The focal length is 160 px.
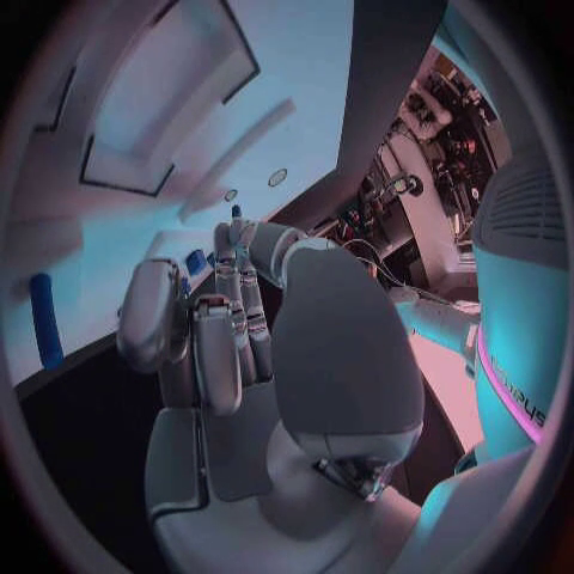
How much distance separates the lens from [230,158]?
0.308ft

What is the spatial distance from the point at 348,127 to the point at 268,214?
148mm

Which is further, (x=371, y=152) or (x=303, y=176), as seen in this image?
(x=371, y=152)

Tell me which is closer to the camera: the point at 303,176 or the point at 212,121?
the point at 212,121

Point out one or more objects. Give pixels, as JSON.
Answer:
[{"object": "blue cylinder", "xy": [44, 318]}]

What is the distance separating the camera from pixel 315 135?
127 mm

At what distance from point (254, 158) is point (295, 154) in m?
0.05

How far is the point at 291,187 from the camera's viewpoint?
0.20 m

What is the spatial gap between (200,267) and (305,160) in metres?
0.15

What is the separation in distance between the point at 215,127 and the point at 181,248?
0.12 m

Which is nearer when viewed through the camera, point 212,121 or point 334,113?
point 212,121

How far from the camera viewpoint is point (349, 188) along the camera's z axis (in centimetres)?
39.7

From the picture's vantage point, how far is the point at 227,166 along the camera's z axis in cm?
9.9

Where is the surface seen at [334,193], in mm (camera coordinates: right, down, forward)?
(123, -179, 350)

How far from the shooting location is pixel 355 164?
0.847ft

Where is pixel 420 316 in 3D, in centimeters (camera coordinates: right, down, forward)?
(39.4, 6.9, 35.7)

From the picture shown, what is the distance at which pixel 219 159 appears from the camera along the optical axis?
90 mm

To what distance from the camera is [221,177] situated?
4.11 inches
